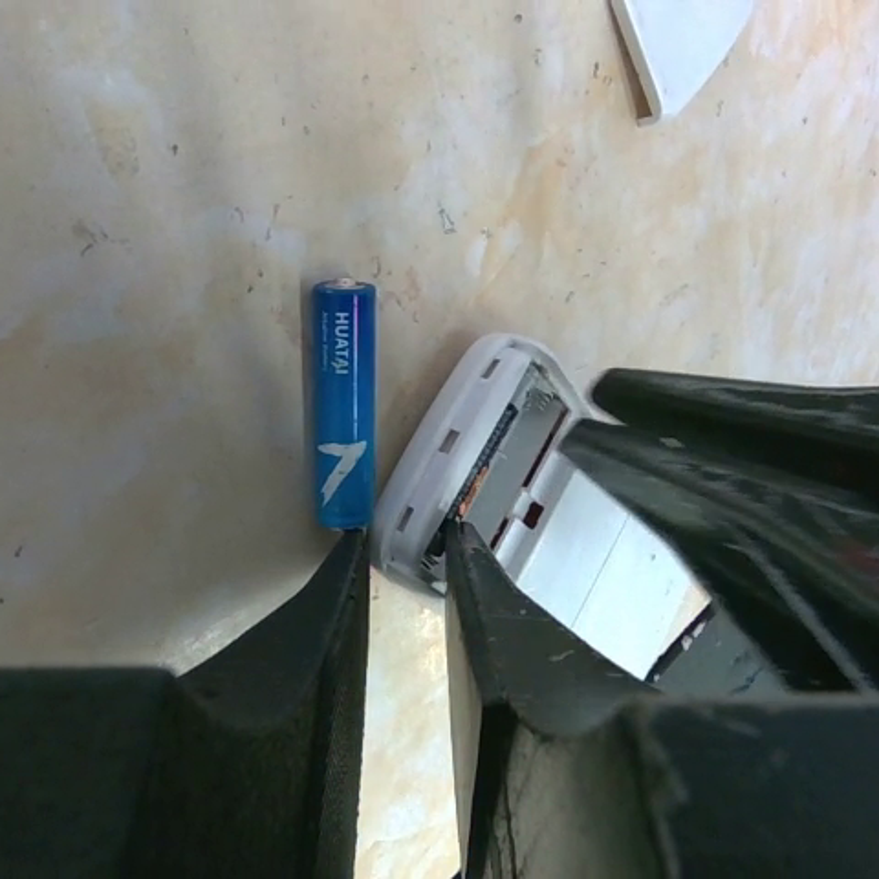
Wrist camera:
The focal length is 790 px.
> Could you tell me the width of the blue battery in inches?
0.4 inches.
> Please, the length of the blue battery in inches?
1.7 inches.
